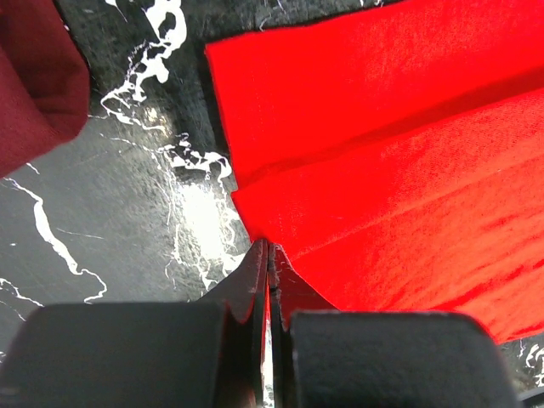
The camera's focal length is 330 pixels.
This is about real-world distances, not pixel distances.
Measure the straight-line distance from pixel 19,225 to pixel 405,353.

205 millimetres.

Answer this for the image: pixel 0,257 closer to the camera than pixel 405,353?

Nope.

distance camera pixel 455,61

179 millimetres.

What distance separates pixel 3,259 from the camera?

180 millimetres.

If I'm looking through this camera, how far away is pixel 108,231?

185 millimetres.

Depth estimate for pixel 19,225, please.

173 millimetres.

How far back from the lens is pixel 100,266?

194 millimetres.

